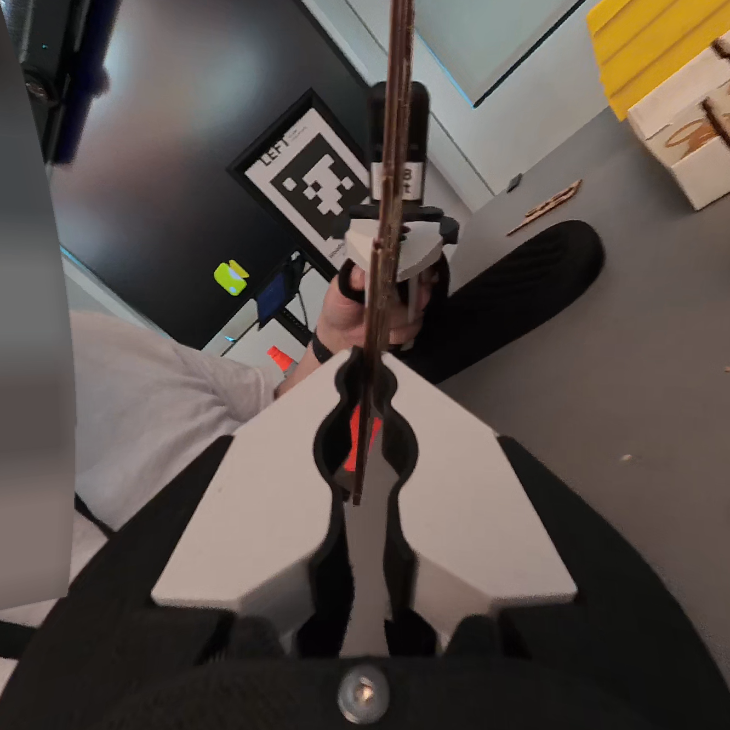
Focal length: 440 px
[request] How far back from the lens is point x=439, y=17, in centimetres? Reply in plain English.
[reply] It's 246.4 centimetres away.
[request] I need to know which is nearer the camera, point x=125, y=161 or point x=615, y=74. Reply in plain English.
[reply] Closer: point x=615, y=74
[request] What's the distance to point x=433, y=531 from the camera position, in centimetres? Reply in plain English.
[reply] Approximately 7.2 centimetres.
